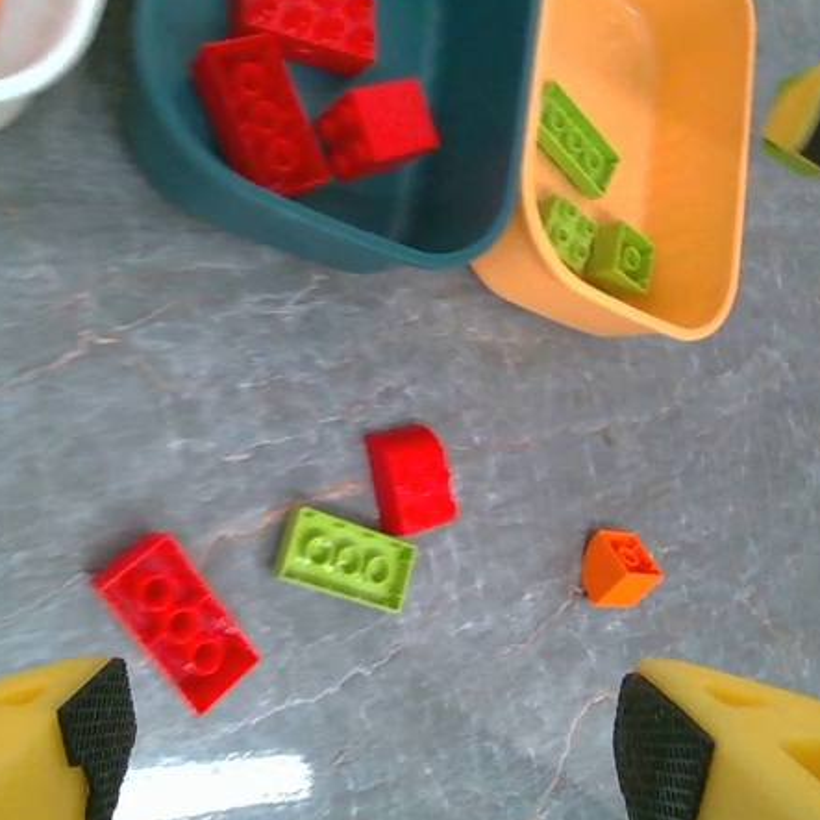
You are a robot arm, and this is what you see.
How much space is there between your fingertips and the red square? A rough figure will do. Spell it out.

Twenty-four centimetres.

Is the small orange brick inside 19 centimetres of the manipulator's finger tips? Yes or no?

No.

